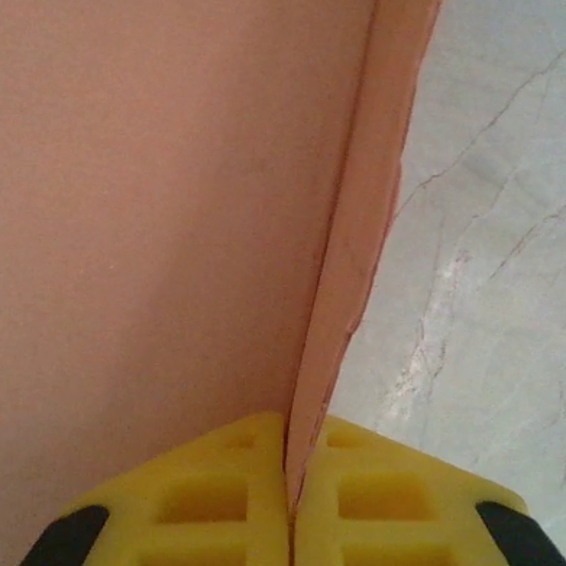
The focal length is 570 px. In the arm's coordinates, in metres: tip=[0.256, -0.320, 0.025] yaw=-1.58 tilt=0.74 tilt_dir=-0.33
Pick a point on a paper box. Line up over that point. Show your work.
Paper box: at (120, 100)
Where the gripper would land: (276, 438)
Error right in the picture: about -0.031 m
Error up in the picture: about 0.061 m
Picture right, in the arm's axes = (cos(yaw), sin(yaw)) = (cos(-1.58), sin(-1.58)) = (-0.009, -1.000)
Picture up, in the arm's axes = (-sin(yaw), cos(yaw)) = (1.000, -0.009)
Move = error right * picture right + error up * picture up = -0.031 * (-0.009, -1.000) + 0.061 * (1.000, -0.009) = (0.061, 0.030) m
Target = tip + move = (0.256, -0.320) + (0.061, 0.030) = (0.317, -0.290) m
Length of the move = sqrt(0.061^2 + 0.030^2) = 0.068 m
Lined up before the move (within 0.02 m)? 0.068 >= 0.02, so no
